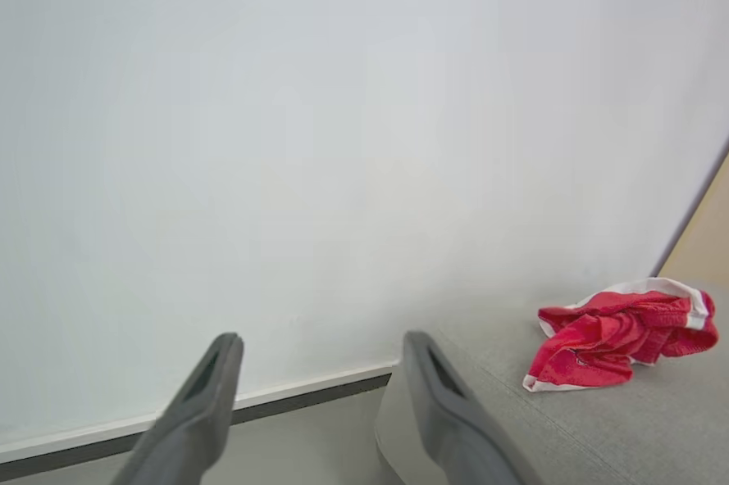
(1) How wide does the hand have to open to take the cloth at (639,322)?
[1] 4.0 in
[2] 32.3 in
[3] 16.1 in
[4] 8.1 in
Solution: [1] 4.0 in
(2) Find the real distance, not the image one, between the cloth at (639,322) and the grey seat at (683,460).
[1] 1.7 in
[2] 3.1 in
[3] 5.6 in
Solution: [3] 5.6 in
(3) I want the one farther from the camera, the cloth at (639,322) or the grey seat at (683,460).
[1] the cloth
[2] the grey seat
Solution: [1] the cloth
